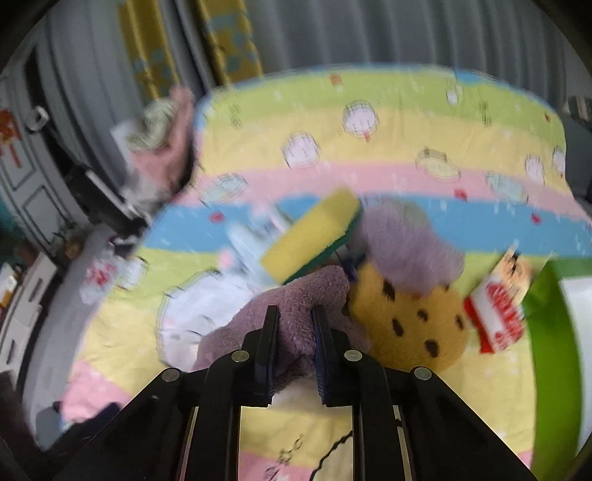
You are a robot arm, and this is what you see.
Q1. Please compute the straight-line distance between the surface at (195,387) and the surface at (471,237). Measure in mm. Leave out the unit.
A1. 334

Q2. Let me know whether the surface at (380,263) is farther from the camera than 67 mm.
A2. Yes.

Q3. At what distance from the camera does the surface at (471,237) appear in mm? Leave out the unit.
A3. 248

Q4. whats closer to the camera the surface at (304,314) or the surface at (267,394)
A4. surface at (267,394)

Q5. Hey, which is nearer the camera, the surface at (304,167) or the surface at (119,301)?
A5. surface at (119,301)

Q6. For the log: distance between the surface at (304,167) and the surface at (380,263) in mm? Leave out the unit.
A6. 347

Q7. How far into the scene is the surface at (195,387), counting from the camera in mm? Leave out the unit.
A7. 62

